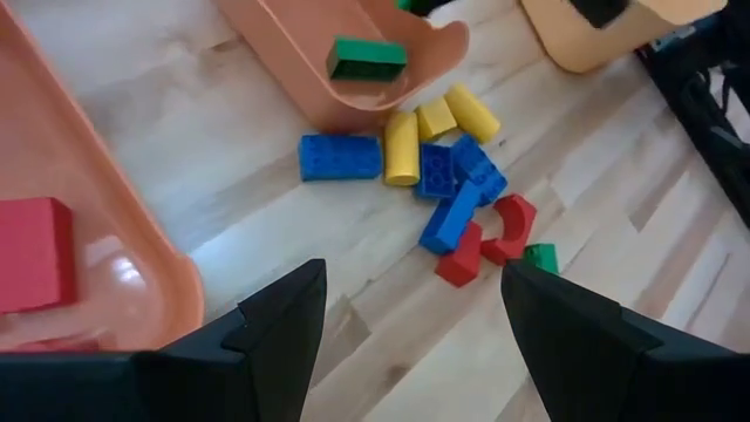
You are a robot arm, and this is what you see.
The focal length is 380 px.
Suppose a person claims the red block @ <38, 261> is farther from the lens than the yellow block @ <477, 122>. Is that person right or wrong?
wrong
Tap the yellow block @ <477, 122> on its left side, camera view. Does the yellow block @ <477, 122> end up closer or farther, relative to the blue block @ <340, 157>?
farther
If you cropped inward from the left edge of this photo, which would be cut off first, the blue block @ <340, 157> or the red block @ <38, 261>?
the red block
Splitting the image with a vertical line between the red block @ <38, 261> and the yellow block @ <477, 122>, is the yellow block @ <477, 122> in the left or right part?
right
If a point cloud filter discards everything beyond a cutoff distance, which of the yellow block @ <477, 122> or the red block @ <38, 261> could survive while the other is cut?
the red block
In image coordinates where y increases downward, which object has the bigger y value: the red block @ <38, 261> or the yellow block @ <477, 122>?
the red block
